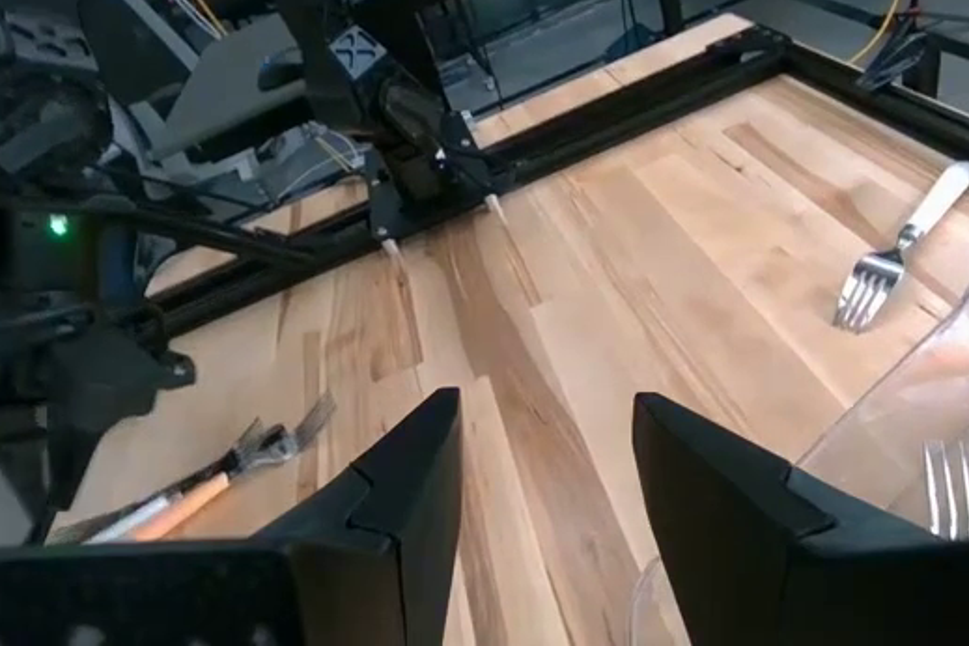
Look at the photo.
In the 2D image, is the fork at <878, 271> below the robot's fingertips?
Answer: No.
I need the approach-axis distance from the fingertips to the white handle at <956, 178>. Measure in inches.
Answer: That'd be 12.3 in.
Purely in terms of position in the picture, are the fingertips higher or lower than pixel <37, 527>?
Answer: The fingertips are higher in the picture.
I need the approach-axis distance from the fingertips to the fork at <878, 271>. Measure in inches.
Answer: That'd be 9.9 in.
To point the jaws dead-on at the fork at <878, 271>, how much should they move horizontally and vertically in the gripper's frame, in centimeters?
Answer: To center the fork at <878, 271> on the tool axis, the gripper moves 21.3 cm to the right and 5.1 cm down.
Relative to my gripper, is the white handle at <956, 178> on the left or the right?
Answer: I'd say right.
